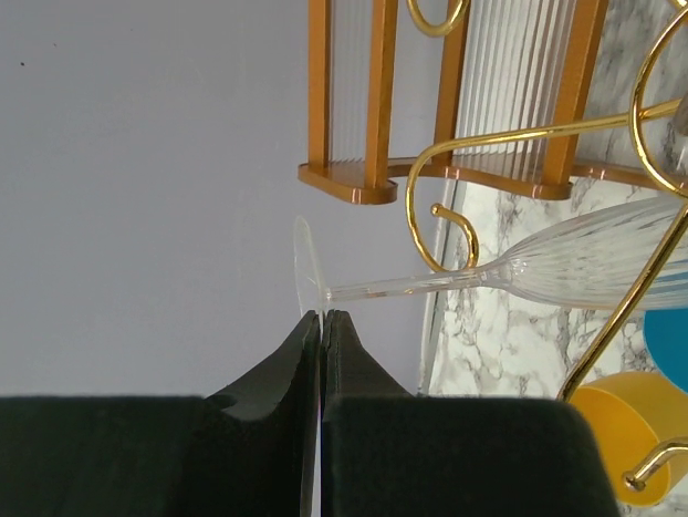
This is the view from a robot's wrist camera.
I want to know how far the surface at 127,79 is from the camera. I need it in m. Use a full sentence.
The surface at 127,79 lies at roughly 0.408 m from the camera.
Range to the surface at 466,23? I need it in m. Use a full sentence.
From the viewpoint of this photo, the surface at 466,23 is 0.377 m away.
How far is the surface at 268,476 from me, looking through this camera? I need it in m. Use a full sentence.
The picture puts the surface at 268,476 at a depth of 0.052 m.
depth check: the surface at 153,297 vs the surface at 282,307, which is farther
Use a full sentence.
Measured from the camera, the farther of the surface at 153,297 and the surface at 282,307 is the surface at 282,307.
